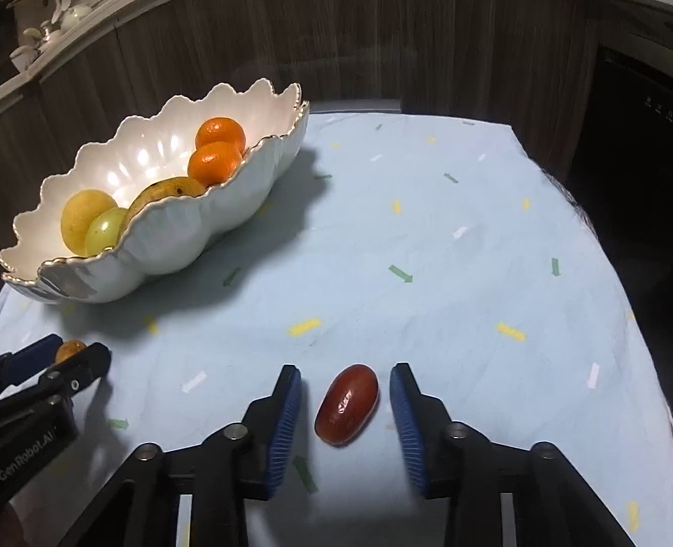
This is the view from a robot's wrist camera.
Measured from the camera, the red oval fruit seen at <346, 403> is 4.1 inches away.
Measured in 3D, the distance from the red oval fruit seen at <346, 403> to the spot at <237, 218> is 4.6 inches.
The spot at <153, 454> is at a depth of 2.4 inches.
